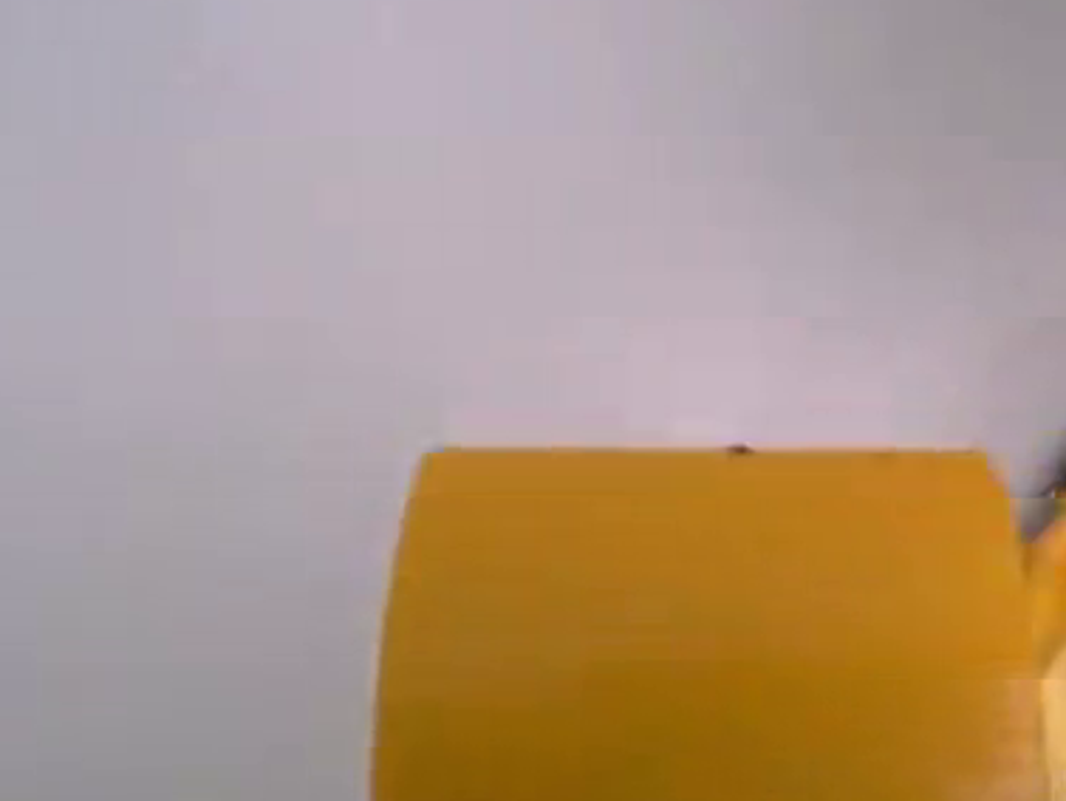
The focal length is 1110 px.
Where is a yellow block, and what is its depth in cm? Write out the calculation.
Location: (711, 791)
Endpoints: (374, 768), (1041, 768)
Span in pixels = 1041 - 374 = 667 px
Real span ~ 4.0 cm
Distance = focal length * real span / span in pixels = 1110 * 4.0 / 667 = 6.7 cm
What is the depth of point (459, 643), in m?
0.066
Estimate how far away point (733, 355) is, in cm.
25.2
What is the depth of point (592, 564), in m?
0.070
